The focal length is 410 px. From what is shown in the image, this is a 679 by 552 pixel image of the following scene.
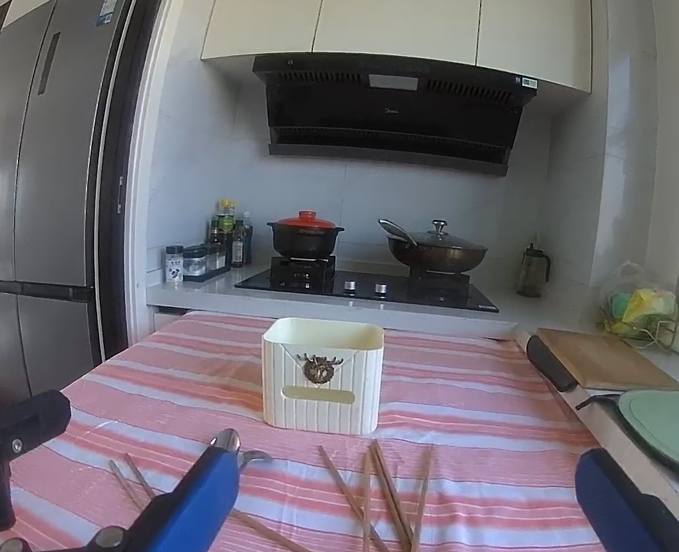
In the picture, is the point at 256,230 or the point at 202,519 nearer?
the point at 202,519

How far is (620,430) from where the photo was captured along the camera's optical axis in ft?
1.366

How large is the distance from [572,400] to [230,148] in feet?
4.948

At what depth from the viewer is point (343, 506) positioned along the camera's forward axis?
38.1cm

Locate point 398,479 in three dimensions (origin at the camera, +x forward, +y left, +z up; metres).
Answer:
(0.432, -0.064, -0.236)

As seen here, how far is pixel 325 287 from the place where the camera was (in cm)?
121.7

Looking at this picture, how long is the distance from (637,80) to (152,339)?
1492 millimetres

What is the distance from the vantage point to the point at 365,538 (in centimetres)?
32.6

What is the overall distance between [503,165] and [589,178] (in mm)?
373

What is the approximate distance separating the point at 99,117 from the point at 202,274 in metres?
0.602

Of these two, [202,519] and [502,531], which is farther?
[502,531]

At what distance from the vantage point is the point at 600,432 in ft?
1.534

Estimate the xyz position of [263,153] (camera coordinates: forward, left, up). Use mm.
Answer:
(1590, 316, 496)

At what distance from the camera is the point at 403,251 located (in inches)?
48.41

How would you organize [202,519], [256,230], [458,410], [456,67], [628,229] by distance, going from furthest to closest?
[256,230]
[456,67]
[628,229]
[458,410]
[202,519]

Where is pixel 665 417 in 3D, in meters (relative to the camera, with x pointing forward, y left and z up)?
(0.416, -0.456, -0.189)

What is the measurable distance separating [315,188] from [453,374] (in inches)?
40.85

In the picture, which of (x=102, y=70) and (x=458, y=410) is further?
(x=102, y=70)

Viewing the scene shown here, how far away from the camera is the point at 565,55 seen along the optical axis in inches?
40.41

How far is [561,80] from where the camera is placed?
3.425 feet

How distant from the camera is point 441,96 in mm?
1269

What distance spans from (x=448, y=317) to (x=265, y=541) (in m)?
0.772

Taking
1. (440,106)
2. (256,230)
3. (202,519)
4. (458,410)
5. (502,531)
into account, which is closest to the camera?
(202,519)
